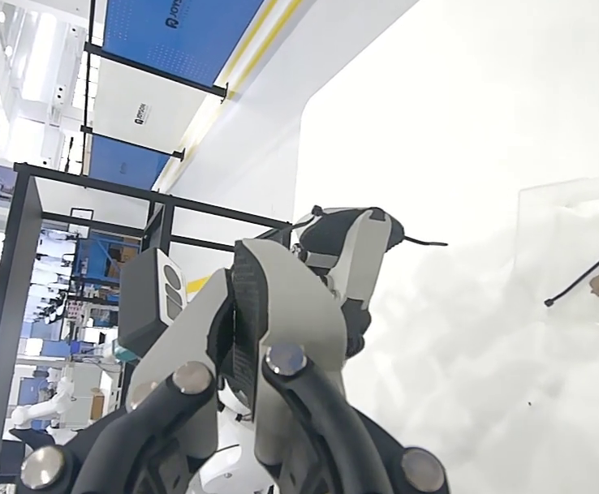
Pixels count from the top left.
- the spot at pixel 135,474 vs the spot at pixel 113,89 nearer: The spot at pixel 135,474
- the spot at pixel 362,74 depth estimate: 58.8 cm
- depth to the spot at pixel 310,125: 69.1 cm
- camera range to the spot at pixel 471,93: 41.3 cm
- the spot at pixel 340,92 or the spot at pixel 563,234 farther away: The spot at pixel 340,92
